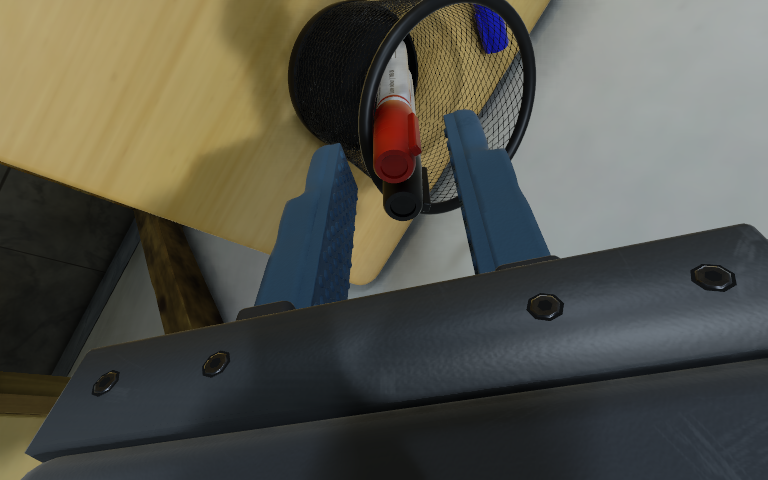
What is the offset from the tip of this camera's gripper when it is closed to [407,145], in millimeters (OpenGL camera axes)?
(3, 2, 2)

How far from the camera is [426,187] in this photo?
16.8cm

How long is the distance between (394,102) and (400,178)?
3.9cm

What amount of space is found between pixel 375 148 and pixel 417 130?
18mm

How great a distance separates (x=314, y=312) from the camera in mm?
70

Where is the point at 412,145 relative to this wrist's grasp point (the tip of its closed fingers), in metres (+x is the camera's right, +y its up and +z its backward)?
(0.005, 0.002, 0.004)

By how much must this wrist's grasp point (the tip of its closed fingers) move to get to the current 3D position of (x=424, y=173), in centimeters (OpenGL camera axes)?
(1.2, -0.3, -2.7)

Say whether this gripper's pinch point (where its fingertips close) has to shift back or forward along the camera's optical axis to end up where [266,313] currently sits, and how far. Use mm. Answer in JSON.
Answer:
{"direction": "back", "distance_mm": 62}

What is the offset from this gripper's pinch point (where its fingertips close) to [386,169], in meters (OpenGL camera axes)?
(-0.004, -0.005, -0.001)

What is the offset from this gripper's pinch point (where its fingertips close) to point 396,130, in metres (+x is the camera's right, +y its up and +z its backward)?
(0.000, 0.009, -0.003)

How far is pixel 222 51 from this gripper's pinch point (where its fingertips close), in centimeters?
12.6

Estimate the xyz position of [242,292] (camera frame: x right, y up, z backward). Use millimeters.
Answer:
(-164, -61, -499)

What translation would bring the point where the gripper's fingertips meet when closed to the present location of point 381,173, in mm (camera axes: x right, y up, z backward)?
(-6, -7, -1)

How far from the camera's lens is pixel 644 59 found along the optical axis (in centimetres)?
25.8

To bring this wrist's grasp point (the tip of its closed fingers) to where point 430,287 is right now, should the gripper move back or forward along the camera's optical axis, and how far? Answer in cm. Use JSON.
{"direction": "back", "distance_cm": 8.2}

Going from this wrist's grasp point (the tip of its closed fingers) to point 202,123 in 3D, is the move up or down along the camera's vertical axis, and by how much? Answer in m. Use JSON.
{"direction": "up", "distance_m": 0.031}

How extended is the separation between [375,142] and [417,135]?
15mm

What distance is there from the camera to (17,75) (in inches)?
7.07

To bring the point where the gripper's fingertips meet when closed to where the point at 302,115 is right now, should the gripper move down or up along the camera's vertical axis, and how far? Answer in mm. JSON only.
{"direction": "up", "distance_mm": 40}

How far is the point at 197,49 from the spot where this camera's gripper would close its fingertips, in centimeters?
12.9
